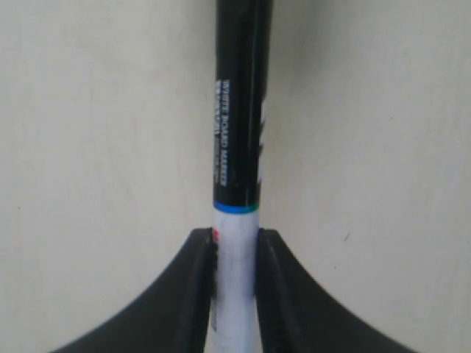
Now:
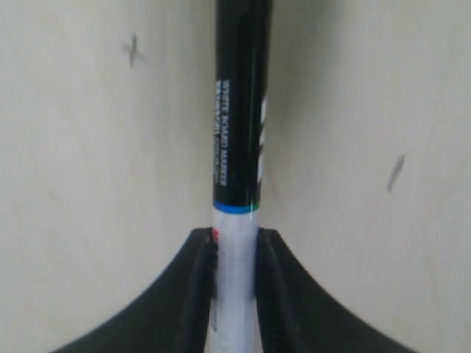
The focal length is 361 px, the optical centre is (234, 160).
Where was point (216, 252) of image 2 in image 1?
on the gripper
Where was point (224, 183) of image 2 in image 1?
moved
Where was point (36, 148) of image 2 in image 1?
out of view
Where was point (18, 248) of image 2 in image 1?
out of view
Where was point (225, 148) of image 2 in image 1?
moved
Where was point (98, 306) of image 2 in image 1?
[142, 21]
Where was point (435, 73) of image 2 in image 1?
out of view
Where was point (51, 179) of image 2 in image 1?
out of view
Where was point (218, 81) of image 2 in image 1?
moved
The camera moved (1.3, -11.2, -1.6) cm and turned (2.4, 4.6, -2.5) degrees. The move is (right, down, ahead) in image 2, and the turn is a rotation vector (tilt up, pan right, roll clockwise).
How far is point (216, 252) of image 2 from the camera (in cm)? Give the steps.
Same point in image 1: it moves with the camera, so can't triangulate
Depth by eye ~ 10.4 cm
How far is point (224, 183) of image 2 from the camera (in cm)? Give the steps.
Same point in image 1: it moved, so can't triangulate
Depth by eye ~ 9.7 cm
